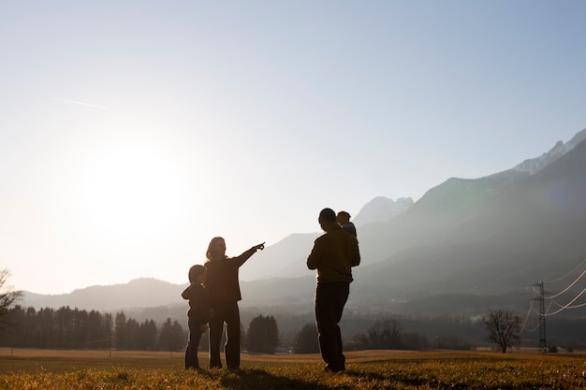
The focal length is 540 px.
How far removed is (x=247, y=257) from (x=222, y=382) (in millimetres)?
4560

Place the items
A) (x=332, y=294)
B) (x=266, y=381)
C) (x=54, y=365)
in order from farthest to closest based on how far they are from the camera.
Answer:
(x=54, y=365) → (x=332, y=294) → (x=266, y=381)

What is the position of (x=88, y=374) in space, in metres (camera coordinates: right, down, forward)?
(-4.50, 3.96, 11.81)

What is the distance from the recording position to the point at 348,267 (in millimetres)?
12539

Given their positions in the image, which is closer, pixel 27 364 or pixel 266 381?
pixel 266 381

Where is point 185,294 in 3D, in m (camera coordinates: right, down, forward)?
(-2.79, 2.59, 13.98)

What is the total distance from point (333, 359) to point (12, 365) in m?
60.5

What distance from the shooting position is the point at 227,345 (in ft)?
44.0

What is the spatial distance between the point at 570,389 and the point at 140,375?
28.0ft

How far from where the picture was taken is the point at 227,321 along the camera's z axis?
1352 cm

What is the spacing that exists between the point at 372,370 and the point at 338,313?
1526mm

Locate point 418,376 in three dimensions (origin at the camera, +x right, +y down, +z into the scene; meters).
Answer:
(2.58, 3.72, 10.99)

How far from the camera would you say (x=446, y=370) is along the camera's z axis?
12062mm

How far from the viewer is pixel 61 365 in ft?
205

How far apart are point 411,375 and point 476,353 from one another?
50.4 meters

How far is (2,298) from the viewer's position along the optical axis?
6425 cm

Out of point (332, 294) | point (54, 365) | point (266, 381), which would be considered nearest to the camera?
point (266, 381)

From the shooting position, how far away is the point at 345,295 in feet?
41.0

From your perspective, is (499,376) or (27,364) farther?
(27,364)

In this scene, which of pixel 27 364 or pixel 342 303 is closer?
pixel 342 303

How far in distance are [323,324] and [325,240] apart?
1868 millimetres

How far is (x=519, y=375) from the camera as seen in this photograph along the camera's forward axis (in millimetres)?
10930

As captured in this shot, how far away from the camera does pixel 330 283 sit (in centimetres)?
1225
